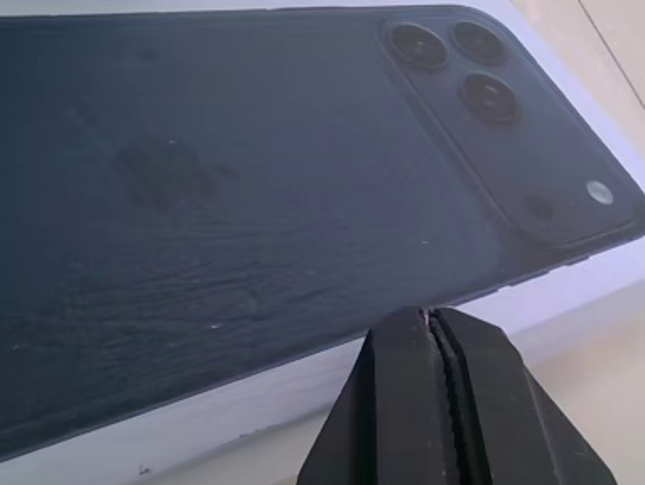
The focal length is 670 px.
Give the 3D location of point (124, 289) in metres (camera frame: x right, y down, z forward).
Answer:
(-0.027, 0.007, 0.094)

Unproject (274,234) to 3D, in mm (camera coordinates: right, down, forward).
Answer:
(-8, -1, 109)

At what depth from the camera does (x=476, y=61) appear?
15.8 cm

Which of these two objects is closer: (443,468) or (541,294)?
(443,468)

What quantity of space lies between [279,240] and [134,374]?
32 mm

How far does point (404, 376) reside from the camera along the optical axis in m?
0.07

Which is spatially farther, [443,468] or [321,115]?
[321,115]

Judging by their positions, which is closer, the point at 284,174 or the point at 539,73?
the point at 284,174

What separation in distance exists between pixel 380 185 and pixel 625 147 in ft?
0.23

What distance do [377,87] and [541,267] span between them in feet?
0.17

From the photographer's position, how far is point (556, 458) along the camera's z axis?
0.06m

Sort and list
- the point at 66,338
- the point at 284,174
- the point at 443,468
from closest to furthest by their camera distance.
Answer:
the point at 443,468, the point at 66,338, the point at 284,174

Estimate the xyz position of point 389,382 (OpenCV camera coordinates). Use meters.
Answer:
(0.008, 0.016, 0.074)

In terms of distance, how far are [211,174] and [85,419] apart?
46 mm

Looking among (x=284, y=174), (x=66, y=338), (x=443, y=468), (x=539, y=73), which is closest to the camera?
(x=443, y=468)

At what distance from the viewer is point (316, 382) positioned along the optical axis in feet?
0.31

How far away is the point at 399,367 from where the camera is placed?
0.251 feet

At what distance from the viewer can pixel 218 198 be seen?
0.11m

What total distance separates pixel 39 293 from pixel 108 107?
0.04m

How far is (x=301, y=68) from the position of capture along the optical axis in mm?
135

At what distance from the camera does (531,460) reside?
62mm

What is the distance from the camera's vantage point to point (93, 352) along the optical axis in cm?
8.8

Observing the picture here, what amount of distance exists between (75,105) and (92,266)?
0.03m
